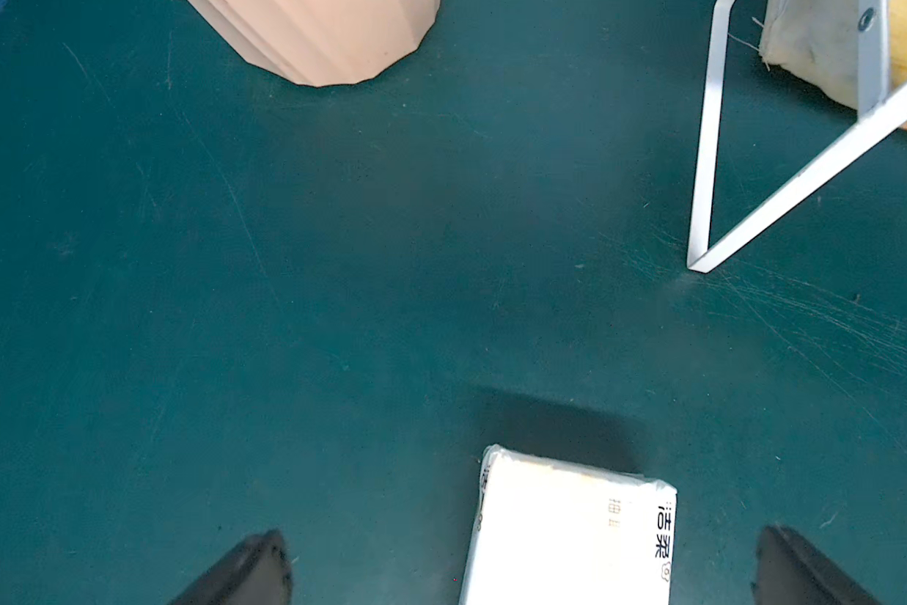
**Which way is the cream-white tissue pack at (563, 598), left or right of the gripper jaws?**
right

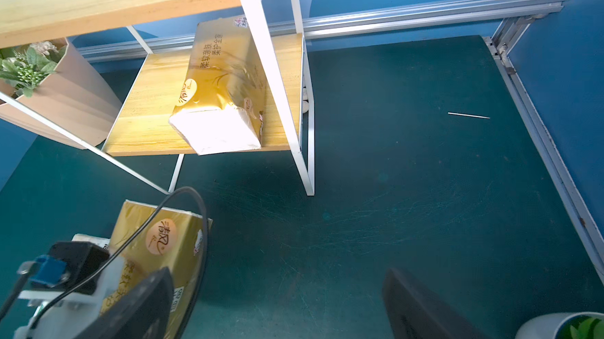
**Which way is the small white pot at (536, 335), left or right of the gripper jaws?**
right

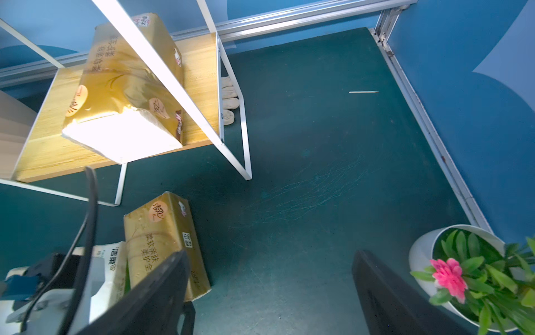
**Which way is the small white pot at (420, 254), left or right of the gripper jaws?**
right

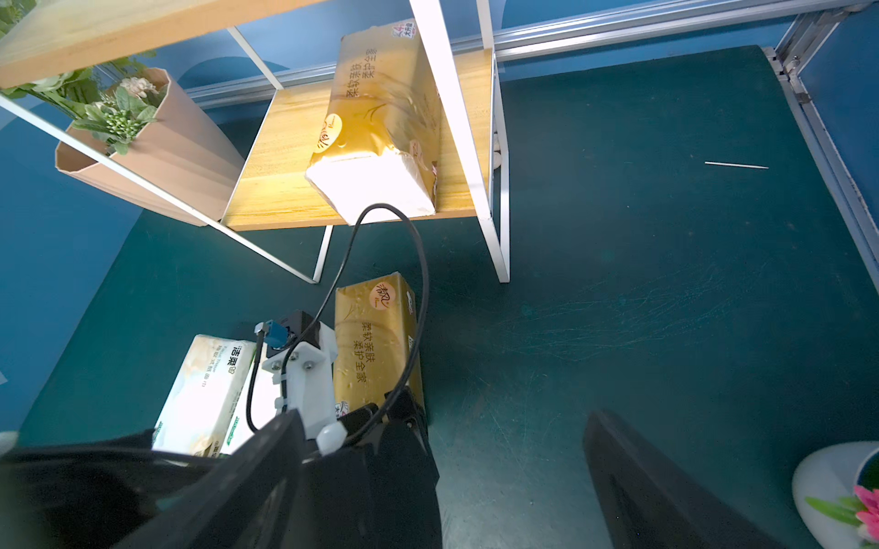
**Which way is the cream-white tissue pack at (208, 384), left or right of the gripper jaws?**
left

